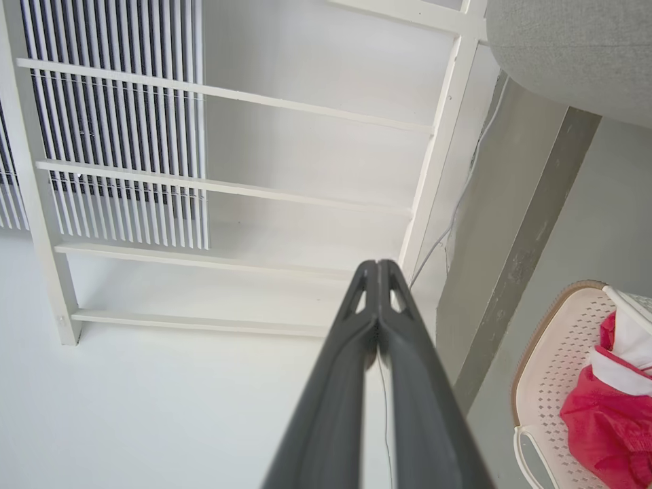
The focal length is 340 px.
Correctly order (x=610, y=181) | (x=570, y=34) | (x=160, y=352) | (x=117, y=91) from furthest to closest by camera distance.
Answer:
(x=160, y=352), (x=117, y=91), (x=610, y=181), (x=570, y=34)

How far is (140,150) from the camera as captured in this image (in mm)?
794

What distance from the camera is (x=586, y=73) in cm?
22.9

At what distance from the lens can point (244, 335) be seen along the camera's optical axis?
97.2 cm

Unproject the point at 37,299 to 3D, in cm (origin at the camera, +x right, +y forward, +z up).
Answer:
(-77.0, 96.1, -14.8)

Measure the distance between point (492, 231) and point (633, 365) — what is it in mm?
418

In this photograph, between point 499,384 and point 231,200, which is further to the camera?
point 231,200

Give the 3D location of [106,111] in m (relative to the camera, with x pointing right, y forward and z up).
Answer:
(-0.462, 0.748, 0.283)

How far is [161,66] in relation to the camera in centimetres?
71.0

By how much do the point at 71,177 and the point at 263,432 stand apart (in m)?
0.782

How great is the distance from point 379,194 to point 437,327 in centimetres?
45.4

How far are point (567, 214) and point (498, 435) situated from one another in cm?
54.5

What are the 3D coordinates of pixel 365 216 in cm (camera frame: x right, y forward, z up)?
(12.7, 103.8, 8.8)

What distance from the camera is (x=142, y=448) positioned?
2.834 ft

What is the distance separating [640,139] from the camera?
0.455 m

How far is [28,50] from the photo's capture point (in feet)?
2.261

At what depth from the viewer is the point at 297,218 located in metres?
1.050

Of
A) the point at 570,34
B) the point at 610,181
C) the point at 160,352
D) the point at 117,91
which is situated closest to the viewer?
the point at 570,34

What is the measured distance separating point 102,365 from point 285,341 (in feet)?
1.532

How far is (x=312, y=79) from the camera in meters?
0.889

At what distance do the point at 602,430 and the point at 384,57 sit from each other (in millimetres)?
904

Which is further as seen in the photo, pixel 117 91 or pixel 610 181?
pixel 117 91
